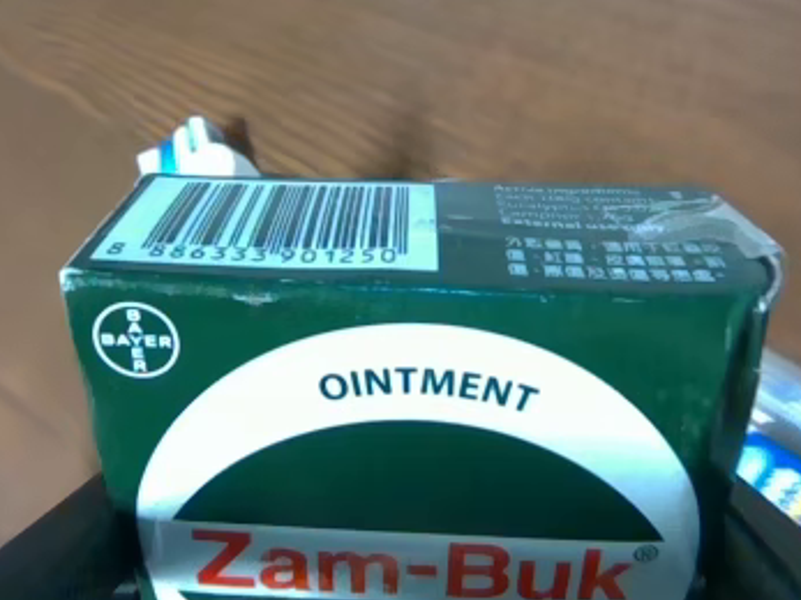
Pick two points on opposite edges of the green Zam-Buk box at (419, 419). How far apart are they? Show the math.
Physical size ≈ 6.1 cm
Opposite edges: (92, 412), (743, 426)
Size in pixels = √((743 - 92)² + (426 - 412)²) = 651 px
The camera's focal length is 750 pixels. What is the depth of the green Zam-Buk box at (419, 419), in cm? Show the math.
Distance = focal length × physical size / size in pixels = 750 × 6.1 / 651 = 7.0 cm
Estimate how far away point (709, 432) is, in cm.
6.9
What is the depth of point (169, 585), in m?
0.077
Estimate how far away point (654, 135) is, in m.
0.349
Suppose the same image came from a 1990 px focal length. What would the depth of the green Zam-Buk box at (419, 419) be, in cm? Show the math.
Distance = focal length × physical size / size in pixels = 1990 × 6.1 / 651 = 18.6 cm
